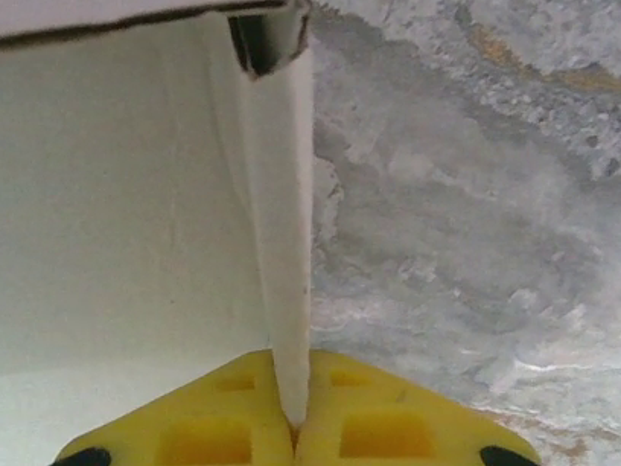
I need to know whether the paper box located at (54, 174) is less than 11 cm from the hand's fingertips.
Yes.
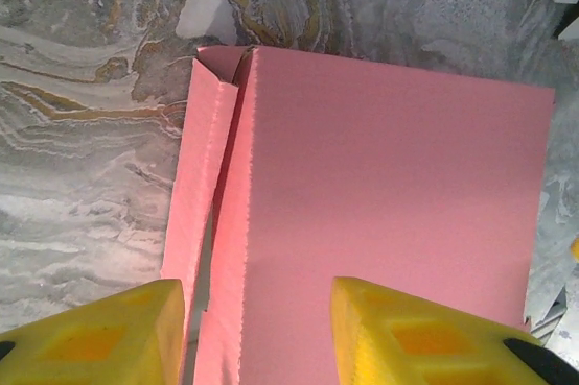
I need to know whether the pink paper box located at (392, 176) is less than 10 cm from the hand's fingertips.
Yes.
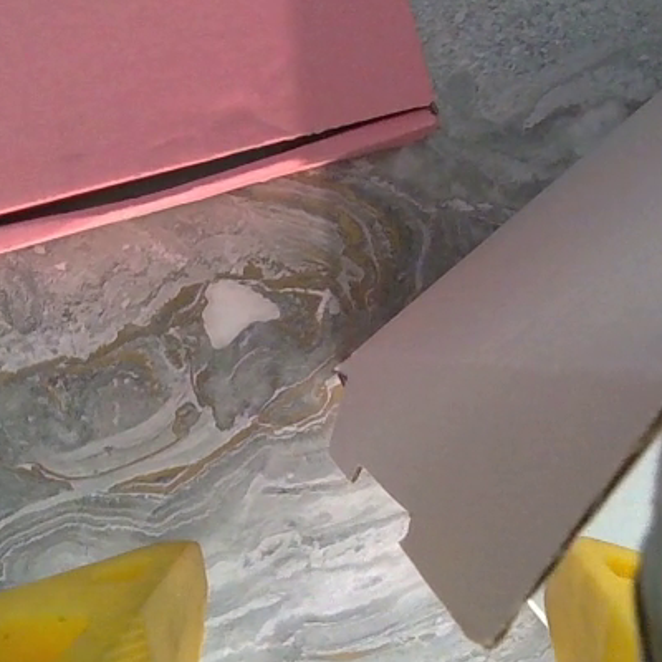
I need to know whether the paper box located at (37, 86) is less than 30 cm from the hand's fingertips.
Yes.
